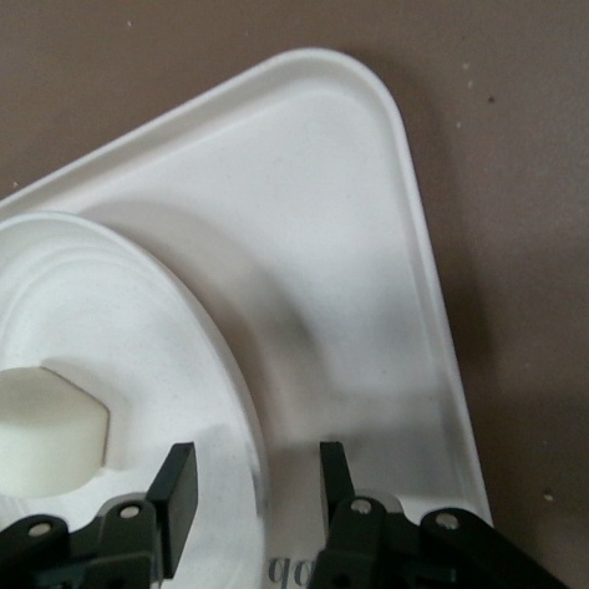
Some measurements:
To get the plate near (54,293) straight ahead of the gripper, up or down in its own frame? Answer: up
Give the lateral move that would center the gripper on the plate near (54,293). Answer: left 9.1cm
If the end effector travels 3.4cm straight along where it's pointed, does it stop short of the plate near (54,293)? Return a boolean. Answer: true
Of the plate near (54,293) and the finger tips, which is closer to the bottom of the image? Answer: the finger tips
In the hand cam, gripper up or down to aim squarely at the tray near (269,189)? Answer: up
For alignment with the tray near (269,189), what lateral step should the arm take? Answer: right 0.5cm
